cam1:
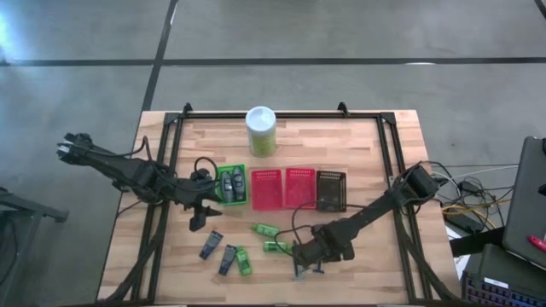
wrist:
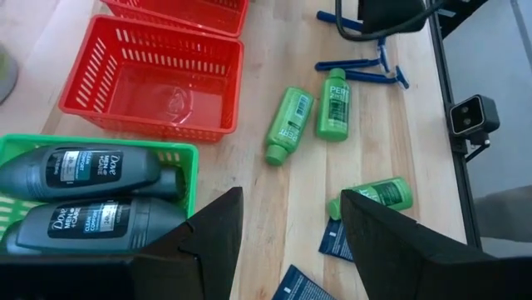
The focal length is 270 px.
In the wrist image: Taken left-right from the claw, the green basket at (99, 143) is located 0.148 m left.
